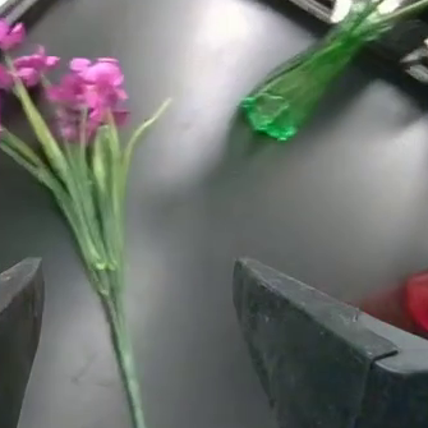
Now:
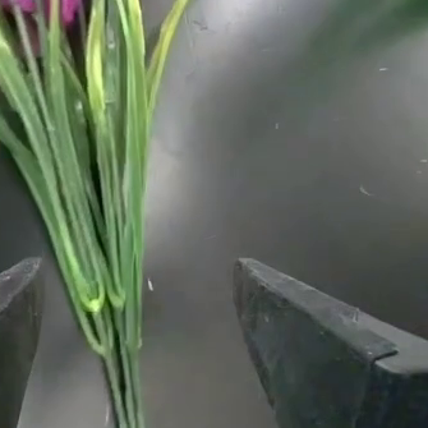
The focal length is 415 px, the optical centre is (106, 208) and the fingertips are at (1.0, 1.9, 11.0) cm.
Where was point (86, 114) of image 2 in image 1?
[93, 185]
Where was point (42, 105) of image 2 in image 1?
[75, 178]
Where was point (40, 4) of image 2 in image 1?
[75, 138]
